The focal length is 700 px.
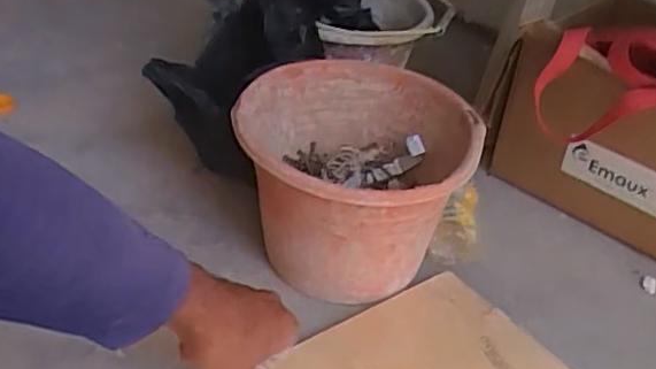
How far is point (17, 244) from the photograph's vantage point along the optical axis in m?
0.367

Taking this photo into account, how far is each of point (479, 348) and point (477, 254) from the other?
0.150m

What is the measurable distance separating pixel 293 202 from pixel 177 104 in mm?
239

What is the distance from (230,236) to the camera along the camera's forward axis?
2.854 ft

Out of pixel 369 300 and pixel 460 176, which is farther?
pixel 369 300

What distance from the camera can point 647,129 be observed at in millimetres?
831

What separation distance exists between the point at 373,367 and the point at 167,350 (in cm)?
20.5

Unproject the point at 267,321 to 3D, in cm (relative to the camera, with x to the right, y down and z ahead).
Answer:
(-4.7, 10.7, 55.2)

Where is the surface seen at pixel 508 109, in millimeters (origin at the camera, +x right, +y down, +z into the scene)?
(259, -107, 994)

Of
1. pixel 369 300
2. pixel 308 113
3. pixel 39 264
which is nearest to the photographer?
pixel 39 264

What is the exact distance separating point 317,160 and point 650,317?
44.6 cm

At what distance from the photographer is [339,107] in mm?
885

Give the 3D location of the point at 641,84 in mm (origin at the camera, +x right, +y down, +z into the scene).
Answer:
(370, -118, 810)

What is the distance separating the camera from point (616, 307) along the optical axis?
0.836 metres

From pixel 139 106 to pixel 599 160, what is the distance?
0.692 m

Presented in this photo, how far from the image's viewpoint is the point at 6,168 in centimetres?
35.1

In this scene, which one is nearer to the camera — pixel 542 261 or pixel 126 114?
pixel 542 261

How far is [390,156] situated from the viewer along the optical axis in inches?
34.51

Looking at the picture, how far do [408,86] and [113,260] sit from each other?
0.525 metres

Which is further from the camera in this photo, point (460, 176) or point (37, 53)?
point (37, 53)

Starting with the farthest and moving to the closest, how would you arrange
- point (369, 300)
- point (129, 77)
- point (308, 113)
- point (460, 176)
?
point (129, 77), point (308, 113), point (369, 300), point (460, 176)

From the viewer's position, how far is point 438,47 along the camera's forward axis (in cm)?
142.8

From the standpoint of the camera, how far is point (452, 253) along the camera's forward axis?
0.852 metres
